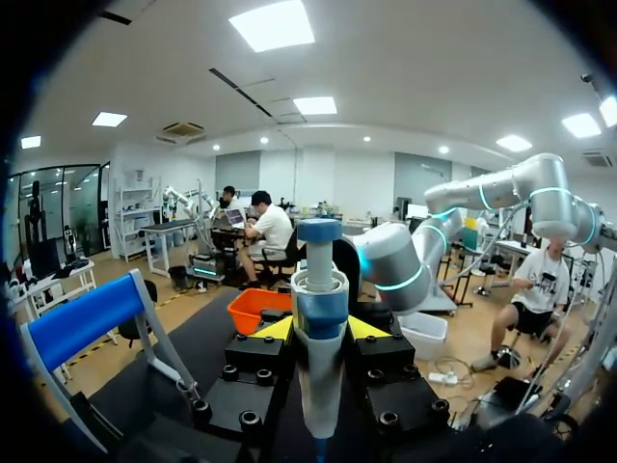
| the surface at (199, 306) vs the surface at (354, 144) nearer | The surface at (199, 306) |
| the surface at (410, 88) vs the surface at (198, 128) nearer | The surface at (410, 88) |
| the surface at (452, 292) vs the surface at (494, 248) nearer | The surface at (452, 292) |
